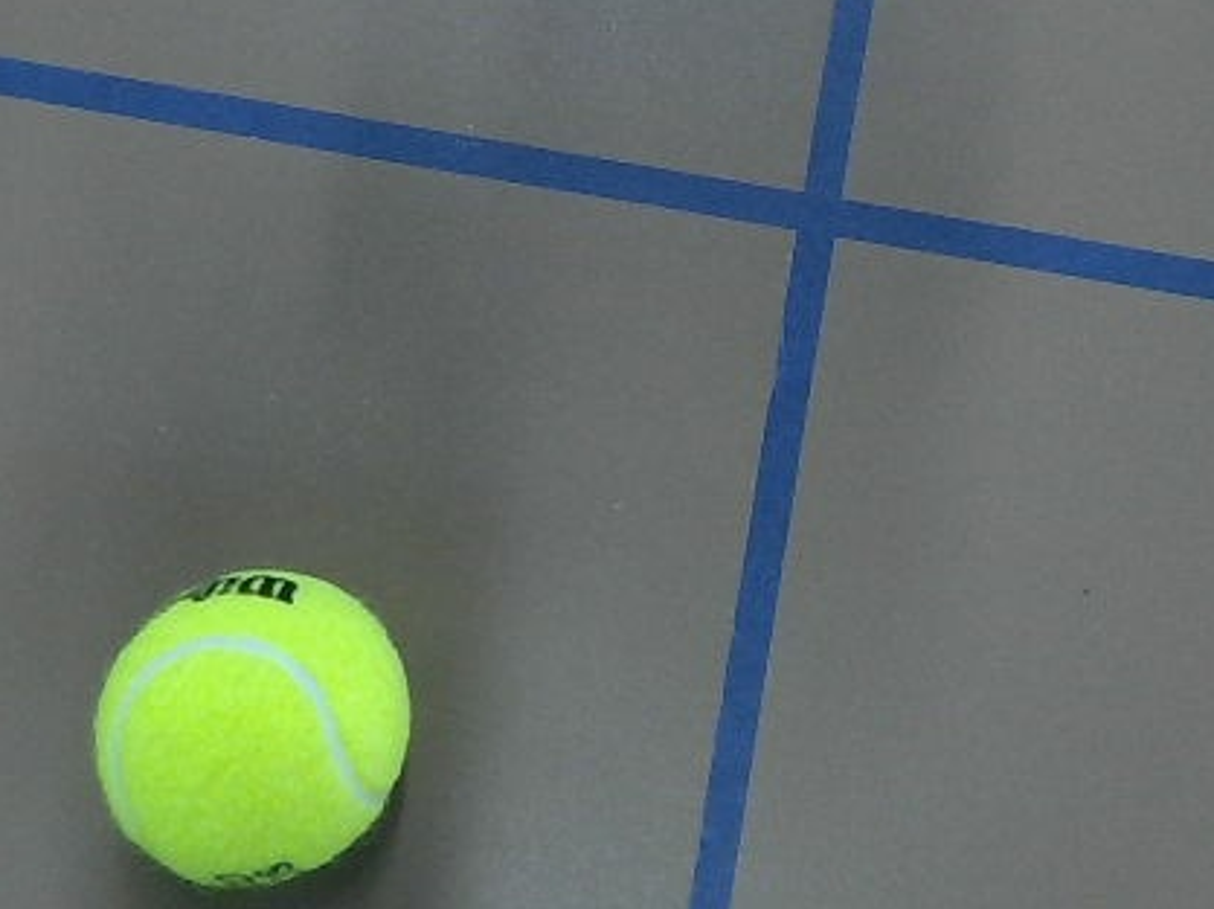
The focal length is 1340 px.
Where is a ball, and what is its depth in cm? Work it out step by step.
Position in the image: (254, 715)
Edges: (252, 570), (252, 884)
Apparent span = 884 - 570 = 314 px
True span ≈ 6.5 cm
Depth = focal length × true span / apparent span = 1340 × 6.5 / 314 = 27.7 cm
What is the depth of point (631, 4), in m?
0.35
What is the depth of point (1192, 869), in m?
0.34
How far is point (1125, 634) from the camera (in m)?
0.34
